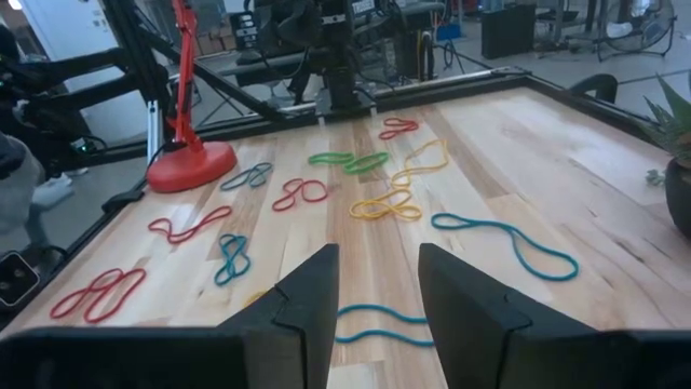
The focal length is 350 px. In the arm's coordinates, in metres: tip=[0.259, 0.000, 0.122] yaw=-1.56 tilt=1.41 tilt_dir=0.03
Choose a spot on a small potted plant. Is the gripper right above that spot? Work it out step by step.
Small potted plant: at (671, 134)
Where the gripper would land: below the image
Offset right in the image ≈ 0.241 m
Offset up in the image ≈ 0.181 m
Image right, in the arm's axes = (cos(yaw), sin(yaw)) = (cos(-1.56), sin(-1.56)) = (0.011, -1.000)
Image up, in the arm's axes = (-sin(yaw), cos(yaw)) = (1.000, 0.011)
Move = offset right * image right + offset up * image up = 0.241 * (0.011, -1.000) + 0.181 * (1.000, 0.011) = (0.184, -0.239) m
Goal = tip + move = (0.259, 0.000) + (0.184, -0.239) = (0.443, -0.239) m
Distance to move = sqrt(0.184^2 + (-0.239)^2) = 0.302 m
Lined up (within 0.02 m)? 0.302 >= 0.02, so no
